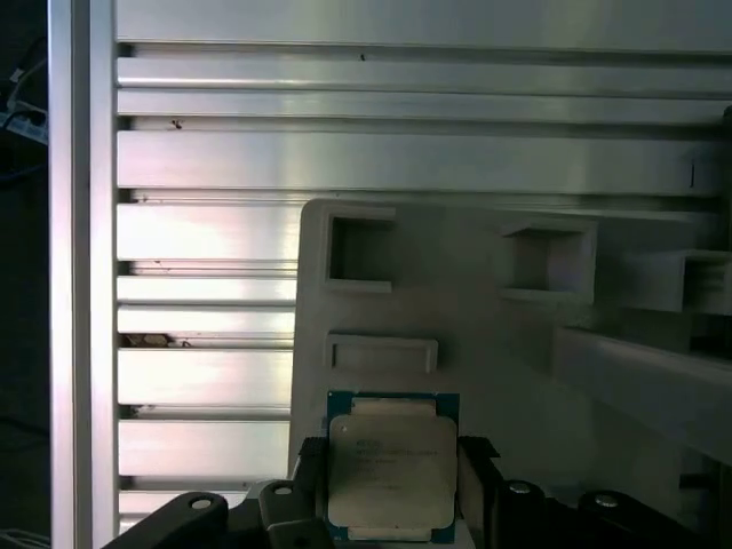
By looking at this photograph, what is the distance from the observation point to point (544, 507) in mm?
106

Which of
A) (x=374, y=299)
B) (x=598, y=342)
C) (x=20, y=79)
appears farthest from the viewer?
(x=20, y=79)

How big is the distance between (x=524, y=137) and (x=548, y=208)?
41mm

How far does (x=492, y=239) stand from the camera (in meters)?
0.243

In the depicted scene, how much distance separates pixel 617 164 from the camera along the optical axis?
0.250 meters

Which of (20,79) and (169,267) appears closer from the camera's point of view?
(169,267)

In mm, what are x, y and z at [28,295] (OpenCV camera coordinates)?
(-787, 34, 1049)

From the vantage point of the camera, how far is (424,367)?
0.234 m

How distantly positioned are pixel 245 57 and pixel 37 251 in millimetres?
1062

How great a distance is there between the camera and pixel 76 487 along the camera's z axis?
248mm

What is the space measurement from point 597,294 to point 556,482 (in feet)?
0.347

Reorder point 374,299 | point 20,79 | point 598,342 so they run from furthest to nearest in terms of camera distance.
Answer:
point 20,79
point 374,299
point 598,342

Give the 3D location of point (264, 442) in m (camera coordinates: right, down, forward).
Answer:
(-0.055, 0.089, 0.250)

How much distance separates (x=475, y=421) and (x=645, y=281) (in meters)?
0.113

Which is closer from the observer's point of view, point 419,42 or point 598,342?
point 598,342

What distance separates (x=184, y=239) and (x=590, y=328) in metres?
0.227

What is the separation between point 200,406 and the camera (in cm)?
25.0

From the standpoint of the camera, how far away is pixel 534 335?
24.5 centimetres

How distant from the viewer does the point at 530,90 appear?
0.249 metres

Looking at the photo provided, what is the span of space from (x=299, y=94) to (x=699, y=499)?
0.320m

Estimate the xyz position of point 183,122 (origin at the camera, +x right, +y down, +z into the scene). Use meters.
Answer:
(-0.100, -0.087, 0.248)

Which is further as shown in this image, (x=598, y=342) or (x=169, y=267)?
(x=169, y=267)

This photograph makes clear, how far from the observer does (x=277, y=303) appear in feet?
0.818
